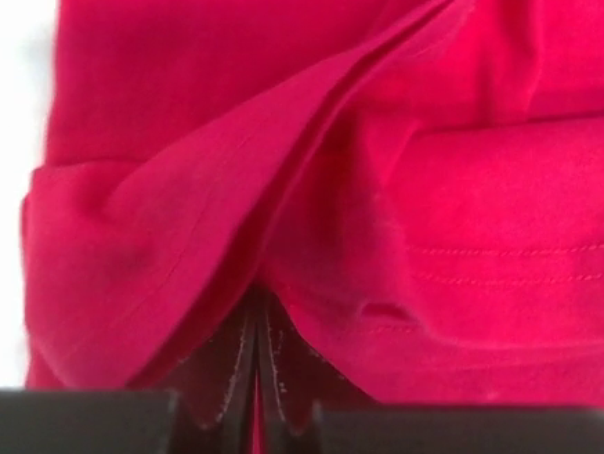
The surface at x=256, y=319 and the surface at x=362, y=269 are thirty-seven millimetres apart.
Comparing the surface at x=136, y=332 and the surface at x=592, y=218, the smaller distance from the camera belongs to the surface at x=136, y=332.
Measured from the camera, the surface at x=362, y=269 is one hundred forty-five millimetres away.
From where the picture was taken, the surface at x=509, y=310 is about one hundred fifty-one millimetres away.
The estimated depth of the surface at x=104, y=180 from the camera is one hundred fifty-two millimetres.
Taking depth into account, the surface at x=408, y=148 and the surface at x=509, y=310 are fifty-two millimetres apart.
The estimated depth of the surface at x=408, y=148 from the camera is one hundred fifty-four millimetres.
